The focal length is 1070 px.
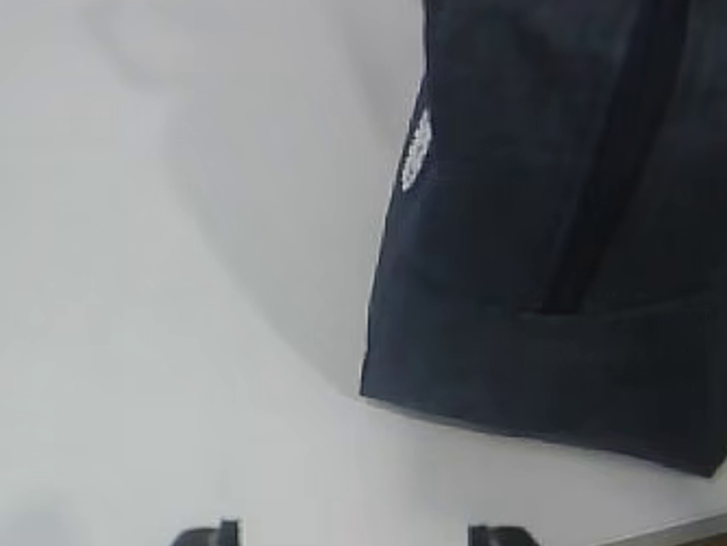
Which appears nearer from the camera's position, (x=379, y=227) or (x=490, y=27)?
(x=490, y=27)

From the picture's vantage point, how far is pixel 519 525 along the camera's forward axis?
0.35 meters

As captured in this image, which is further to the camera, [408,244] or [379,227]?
[379,227]

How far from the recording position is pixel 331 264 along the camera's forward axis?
42.4 cm

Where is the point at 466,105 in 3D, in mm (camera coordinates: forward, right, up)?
(259, 25, 40)

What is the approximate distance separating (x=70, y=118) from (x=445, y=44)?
0.881 feet

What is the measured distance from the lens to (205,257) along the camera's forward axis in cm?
42.7

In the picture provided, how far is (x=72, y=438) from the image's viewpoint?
0.38 metres

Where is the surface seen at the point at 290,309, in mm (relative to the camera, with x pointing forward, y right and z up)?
(410, -28, -14)

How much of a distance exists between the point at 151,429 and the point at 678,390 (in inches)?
7.08

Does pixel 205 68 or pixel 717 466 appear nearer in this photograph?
pixel 717 466

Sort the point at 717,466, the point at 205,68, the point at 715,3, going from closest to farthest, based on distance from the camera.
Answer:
the point at 715,3 → the point at 717,466 → the point at 205,68

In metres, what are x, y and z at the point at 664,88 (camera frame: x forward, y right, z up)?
(0.243, 0.067, 0.041)

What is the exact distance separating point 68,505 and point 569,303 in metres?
0.18

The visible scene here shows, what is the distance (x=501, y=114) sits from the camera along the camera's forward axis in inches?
10.11

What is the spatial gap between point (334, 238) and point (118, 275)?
0.286ft

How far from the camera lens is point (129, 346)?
40.0 cm

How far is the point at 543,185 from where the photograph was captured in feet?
0.87

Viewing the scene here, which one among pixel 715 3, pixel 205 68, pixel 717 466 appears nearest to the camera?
pixel 715 3

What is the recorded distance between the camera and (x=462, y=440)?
14.72 inches

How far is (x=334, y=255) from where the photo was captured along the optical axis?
1.402ft

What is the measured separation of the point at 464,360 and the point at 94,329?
6.05 inches

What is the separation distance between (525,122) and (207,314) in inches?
7.47
